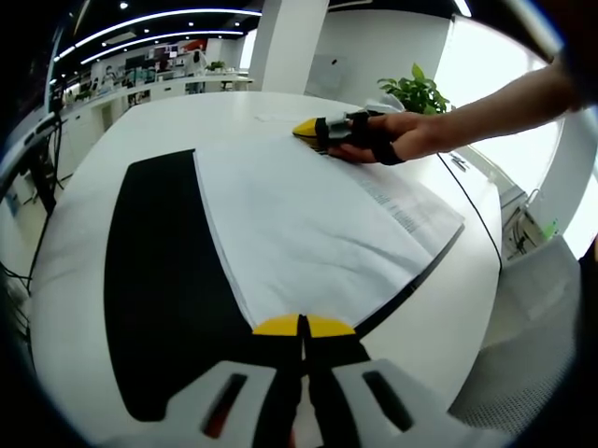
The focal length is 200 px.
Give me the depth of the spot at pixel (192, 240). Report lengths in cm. 14.8 centimeters.
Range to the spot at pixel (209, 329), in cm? 10.3 centimeters.
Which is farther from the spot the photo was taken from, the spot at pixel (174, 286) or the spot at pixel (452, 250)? The spot at pixel (452, 250).
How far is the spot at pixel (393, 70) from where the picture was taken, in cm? 183.5 centimeters.
